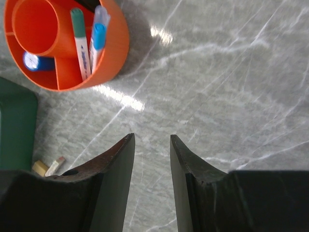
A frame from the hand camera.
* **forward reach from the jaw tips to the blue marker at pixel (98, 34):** 4.2 inches
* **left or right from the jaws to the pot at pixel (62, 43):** Left
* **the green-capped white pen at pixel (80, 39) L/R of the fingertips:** Left
